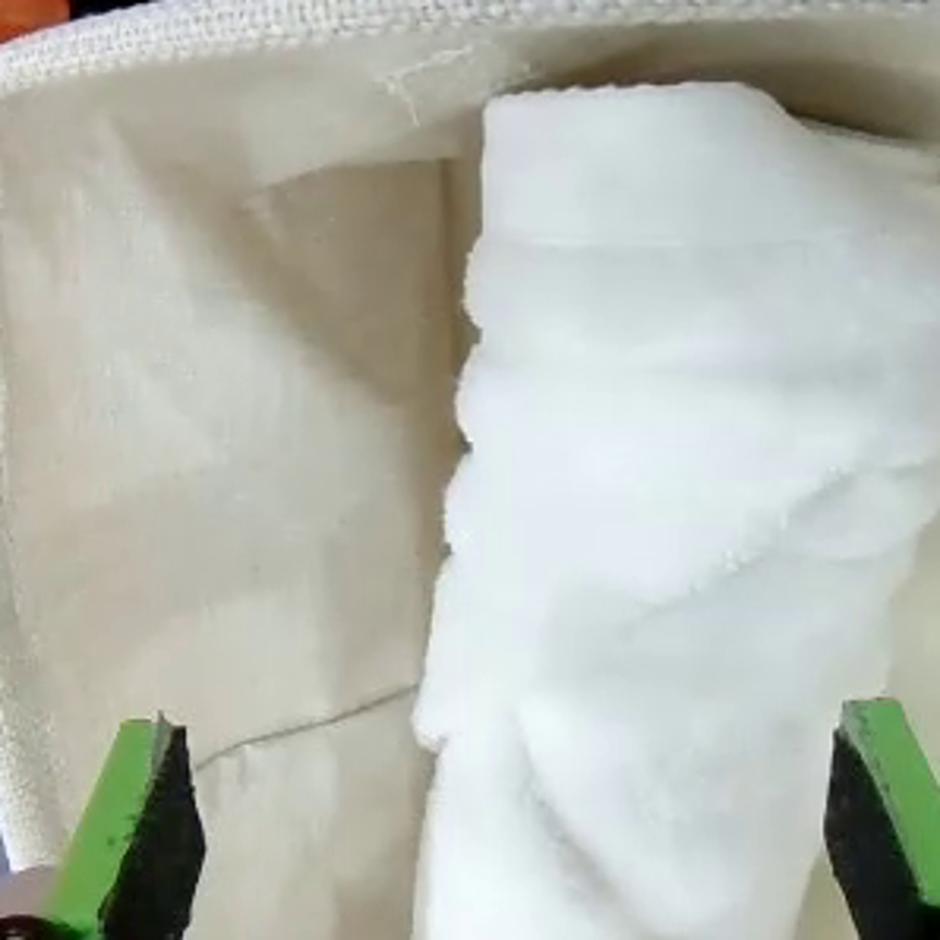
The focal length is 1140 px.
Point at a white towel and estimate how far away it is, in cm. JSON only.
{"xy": [689, 563], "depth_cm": 16.4}
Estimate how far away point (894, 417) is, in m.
0.152
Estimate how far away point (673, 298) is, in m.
0.150
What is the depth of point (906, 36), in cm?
8.9
